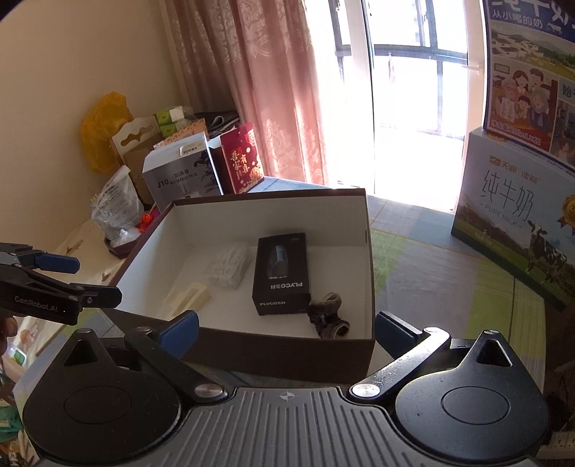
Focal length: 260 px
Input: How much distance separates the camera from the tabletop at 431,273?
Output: 0.387 m
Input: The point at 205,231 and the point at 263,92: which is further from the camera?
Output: the point at 263,92
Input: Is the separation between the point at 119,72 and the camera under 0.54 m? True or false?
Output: false
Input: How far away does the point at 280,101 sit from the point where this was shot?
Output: 1.395 m
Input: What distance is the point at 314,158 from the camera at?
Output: 1.559 m
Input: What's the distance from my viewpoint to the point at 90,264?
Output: 1.054 m
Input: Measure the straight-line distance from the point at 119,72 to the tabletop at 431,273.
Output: 2.039 m
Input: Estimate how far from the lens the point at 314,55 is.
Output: 1.093 m
